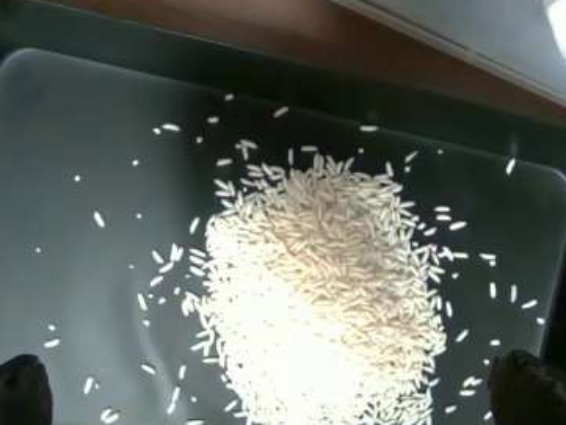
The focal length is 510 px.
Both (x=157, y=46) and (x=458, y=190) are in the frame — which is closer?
(x=157, y=46)

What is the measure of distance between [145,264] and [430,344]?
0.409 feet

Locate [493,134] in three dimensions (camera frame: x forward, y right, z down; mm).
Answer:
(202, 83, -31)

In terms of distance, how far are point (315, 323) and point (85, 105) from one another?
0.13 m

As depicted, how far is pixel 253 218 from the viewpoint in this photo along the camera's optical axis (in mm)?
210

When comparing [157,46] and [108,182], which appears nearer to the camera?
[157,46]

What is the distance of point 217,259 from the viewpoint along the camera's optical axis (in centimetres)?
21.0

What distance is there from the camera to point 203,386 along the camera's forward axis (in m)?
0.21

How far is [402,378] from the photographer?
0.22 metres

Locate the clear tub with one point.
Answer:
[515,3]

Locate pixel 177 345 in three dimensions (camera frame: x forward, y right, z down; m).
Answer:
(0.212, -0.044, 0.055)

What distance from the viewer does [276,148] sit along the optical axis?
21.0 cm

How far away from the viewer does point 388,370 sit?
21.9cm

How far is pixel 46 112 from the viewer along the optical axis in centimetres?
20.2

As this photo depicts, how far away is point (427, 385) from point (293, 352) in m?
0.06

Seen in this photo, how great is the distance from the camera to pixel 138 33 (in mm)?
172

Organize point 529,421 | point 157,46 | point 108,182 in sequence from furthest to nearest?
1. point 108,182
2. point 157,46
3. point 529,421

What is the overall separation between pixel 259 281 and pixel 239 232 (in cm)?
2.2
